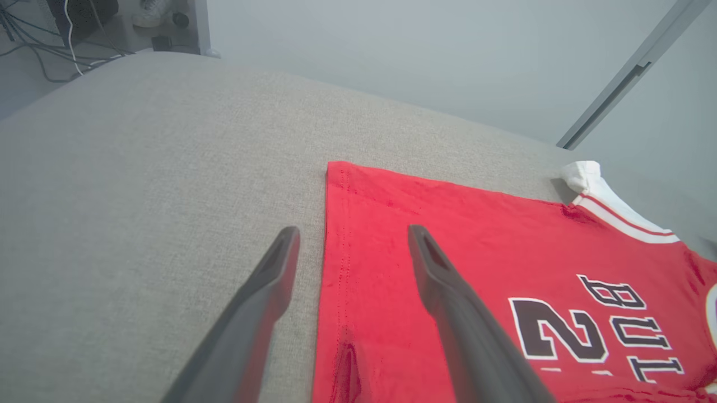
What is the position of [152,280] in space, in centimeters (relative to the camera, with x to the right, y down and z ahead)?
(-12.5, 4.0, 16.4)

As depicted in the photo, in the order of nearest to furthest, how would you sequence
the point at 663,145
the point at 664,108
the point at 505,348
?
the point at 505,348
the point at 664,108
the point at 663,145

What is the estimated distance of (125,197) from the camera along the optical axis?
0.637 feet

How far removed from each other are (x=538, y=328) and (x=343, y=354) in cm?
14.6

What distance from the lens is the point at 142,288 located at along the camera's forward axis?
159mm

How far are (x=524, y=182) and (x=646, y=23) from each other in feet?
2.035

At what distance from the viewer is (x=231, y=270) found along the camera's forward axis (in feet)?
0.581

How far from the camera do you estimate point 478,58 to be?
2.083ft

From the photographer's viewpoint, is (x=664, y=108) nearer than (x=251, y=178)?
No

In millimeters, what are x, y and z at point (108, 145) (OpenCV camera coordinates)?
(-210, -57, 222)

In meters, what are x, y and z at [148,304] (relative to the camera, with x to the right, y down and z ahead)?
(-0.122, 0.053, 0.155)

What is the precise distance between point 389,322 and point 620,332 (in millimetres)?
196

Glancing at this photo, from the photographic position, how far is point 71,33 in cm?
89.3

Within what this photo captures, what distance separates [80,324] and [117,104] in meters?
0.223

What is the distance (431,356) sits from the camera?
17.0 centimetres

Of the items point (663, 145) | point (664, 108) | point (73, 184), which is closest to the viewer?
point (73, 184)

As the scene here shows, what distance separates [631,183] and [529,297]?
38.6 cm

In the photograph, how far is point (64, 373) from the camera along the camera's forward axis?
0.420 ft

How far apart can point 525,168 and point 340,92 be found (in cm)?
26.7

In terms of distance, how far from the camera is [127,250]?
0.560 feet

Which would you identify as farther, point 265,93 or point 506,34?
point 506,34

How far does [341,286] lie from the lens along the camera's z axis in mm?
185

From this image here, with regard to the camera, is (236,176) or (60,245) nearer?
(60,245)
